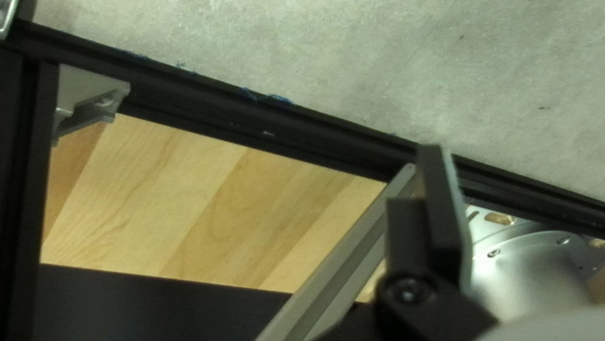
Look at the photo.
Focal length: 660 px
(1) From this vantage point, how far off is the point at column 335, row 36 in centimeters? Number only.
Solution: 30.4
(2) The point at column 88, row 198 vs the point at column 227, row 29: is the first one nearer the camera?
Solution: No.
(3) How far from the point at column 256, row 126 is the point at column 84, row 94 in centimeters? Number only.
Solution: 8.1
(4) What's the 3D distance the point at column 398, row 85 to the point at column 335, row 36 in centimeters? Number only.
Solution: 5.0
(5) As seen in the photo, which lies farther from the camera: the point at column 32, row 7 or the point at column 398, row 85?
Solution: point at column 398, row 85
(6) How far is the point at column 227, row 29 from the point at column 32, row 7 in centimeters? Number only.
Solution: 7.6
(7) The point at column 256, row 126 and the point at column 84, row 94: which of them is farther from the lens?
Solution: point at column 256, row 126
